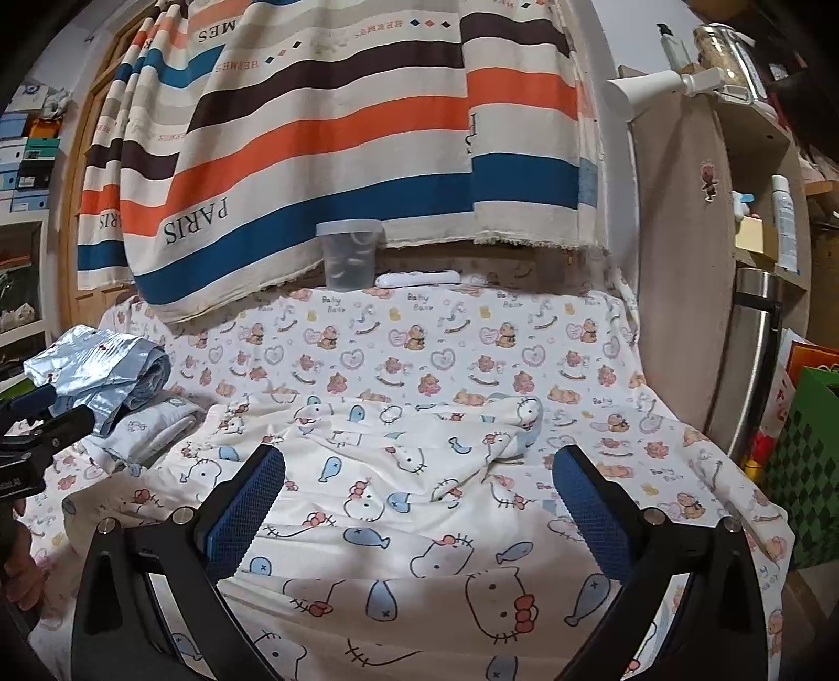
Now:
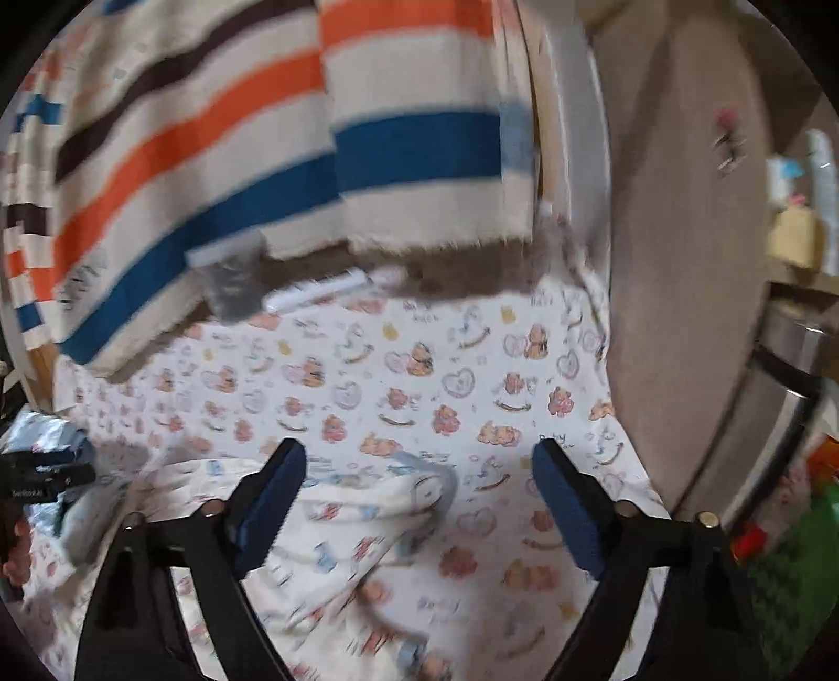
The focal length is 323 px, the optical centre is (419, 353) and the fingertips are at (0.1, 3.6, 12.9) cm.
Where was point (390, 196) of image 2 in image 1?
[513, 208]
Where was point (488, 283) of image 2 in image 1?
[555, 287]
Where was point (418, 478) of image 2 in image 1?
[521, 399]
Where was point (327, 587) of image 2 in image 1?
[466, 466]
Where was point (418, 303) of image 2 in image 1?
[507, 293]
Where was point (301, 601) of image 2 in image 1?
[442, 480]
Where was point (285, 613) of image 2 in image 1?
[428, 489]
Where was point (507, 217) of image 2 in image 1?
[579, 235]
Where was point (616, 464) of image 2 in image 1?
[653, 413]
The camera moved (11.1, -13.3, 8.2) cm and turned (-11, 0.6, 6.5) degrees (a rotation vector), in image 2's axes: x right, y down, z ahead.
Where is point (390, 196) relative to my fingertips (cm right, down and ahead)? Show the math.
Same point in image 1: (513, 208)
Lens distortion: too large to triangulate
Depth: about 23.4 cm
Right of the camera: about -2.3 cm
Down from the camera: about -12.5 cm
Offset = (right, down, depth) - fingertips = (-2.3, -12.5, 23.4) - (0.1, 3.6, 12.9) = (-2.4, -16.1, 10.5) cm
Between the fingers? no
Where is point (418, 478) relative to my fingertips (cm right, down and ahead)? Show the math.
Same point in image 1: (521, 399)
Lens distortion: small
Corrected for the turn = (521, 399) rotated by (11, -0.6, -6.5) degrees = (518, 325)
Disparity in y = 325 - 478 = -153 px
Pixels from centre = 325 - 353 = -28 px
Depth = (focal length * move down - pixels from centre * move ahead) / disparity = (323 * (-13.3) - (-28) * 8.2) / (-153) = (-4295.9 - (-229.6)) / (-153) = -4066.3 / (-153) = 26.6 cm
Right of the camera: about 0.0 cm
Down from the camera: about 10.9 cm
Offset = (right, down, depth) - fingertips = (0.0, 10.9, 26.6) - (0.1, 3.6, 12.9) = (-0.1, 7.3, 13.7) cm
Between the fingers? no
